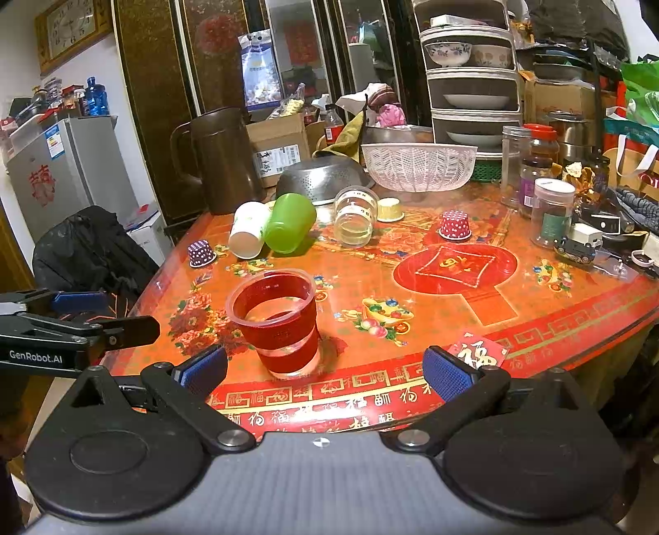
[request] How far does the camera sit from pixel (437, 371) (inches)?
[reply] Close to 4.5 inches.
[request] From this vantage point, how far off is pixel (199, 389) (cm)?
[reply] Estimated at 10.0 centimeters.
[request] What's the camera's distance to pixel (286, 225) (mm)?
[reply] That's 435 millimeters.
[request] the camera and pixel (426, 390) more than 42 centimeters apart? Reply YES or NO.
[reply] NO.
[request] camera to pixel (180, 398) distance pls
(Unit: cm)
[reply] Maybe 6.9 centimeters.
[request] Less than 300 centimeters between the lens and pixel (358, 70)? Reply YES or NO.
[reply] YES.
